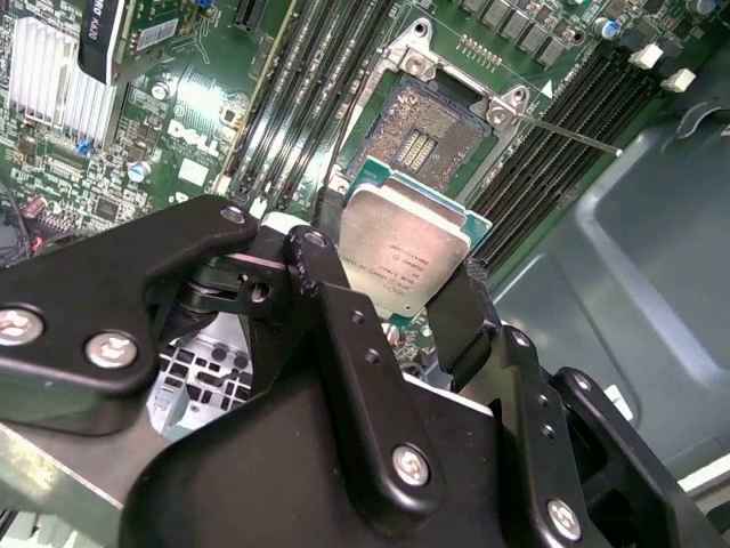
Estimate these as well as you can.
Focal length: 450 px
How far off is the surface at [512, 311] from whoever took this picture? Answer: Approximately 0.258 meters.
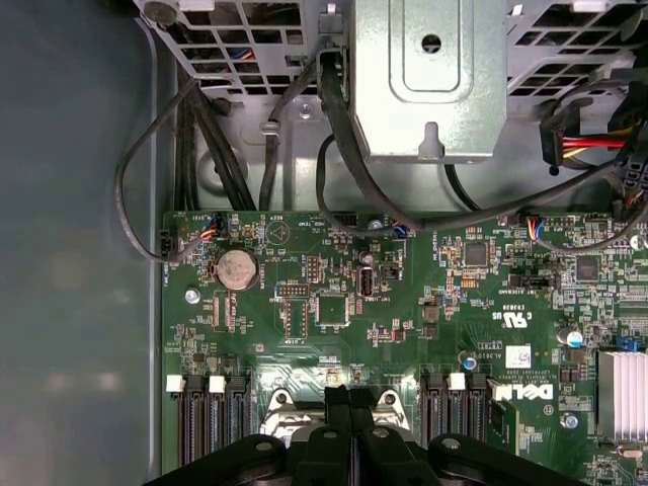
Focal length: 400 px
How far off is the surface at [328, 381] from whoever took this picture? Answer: Approximately 0.205 meters.
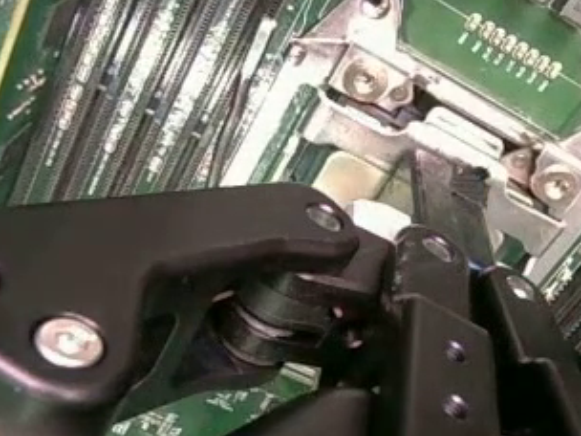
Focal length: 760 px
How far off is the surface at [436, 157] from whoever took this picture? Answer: Approximately 0.157 meters.
